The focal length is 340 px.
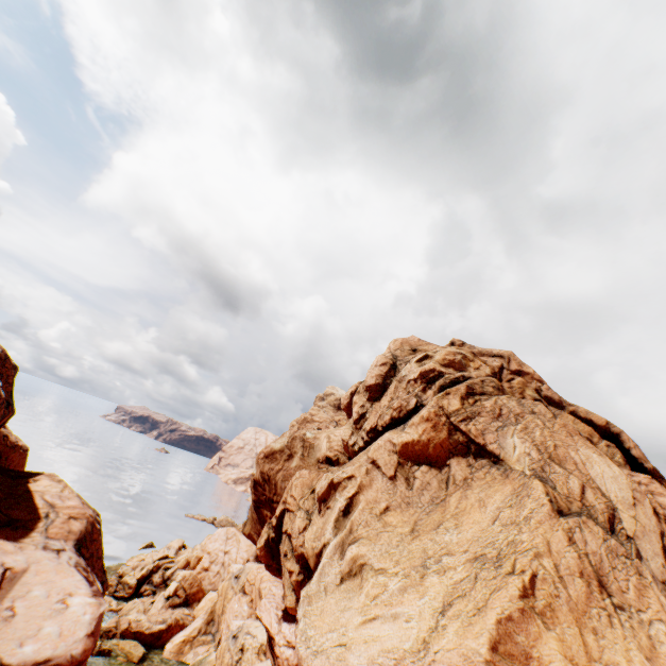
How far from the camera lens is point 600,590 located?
15144 millimetres

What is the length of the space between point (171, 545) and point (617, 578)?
54856mm

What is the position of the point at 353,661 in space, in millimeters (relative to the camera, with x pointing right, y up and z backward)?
(800, -12916, -13042)

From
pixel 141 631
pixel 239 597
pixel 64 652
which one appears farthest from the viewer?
pixel 141 631

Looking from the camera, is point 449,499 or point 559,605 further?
point 449,499

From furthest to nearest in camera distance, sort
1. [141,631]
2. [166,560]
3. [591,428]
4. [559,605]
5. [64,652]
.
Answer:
[166,560] > [141,631] > [591,428] > [64,652] > [559,605]

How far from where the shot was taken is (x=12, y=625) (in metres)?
15.6

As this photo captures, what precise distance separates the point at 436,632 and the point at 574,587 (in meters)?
6.78

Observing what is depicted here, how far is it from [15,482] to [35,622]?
11.4 metres

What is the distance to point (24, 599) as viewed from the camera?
54.9 feet

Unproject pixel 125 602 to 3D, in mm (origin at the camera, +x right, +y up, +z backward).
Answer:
(-24792, -32698, -40356)

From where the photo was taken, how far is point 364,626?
46.7ft

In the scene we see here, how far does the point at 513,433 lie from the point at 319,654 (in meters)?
16.4

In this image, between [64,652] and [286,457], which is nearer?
[64,652]

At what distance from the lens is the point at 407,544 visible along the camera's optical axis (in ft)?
57.4

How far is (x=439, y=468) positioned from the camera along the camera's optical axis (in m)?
21.7

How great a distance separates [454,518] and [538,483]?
5217mm

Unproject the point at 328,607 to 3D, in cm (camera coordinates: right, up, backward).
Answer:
(-18, -1271, -1539)

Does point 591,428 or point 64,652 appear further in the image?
point 591,428

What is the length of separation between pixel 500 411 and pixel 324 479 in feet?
42.4

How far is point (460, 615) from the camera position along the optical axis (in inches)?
541

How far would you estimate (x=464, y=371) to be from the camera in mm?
26875

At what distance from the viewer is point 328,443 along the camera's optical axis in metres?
34.0
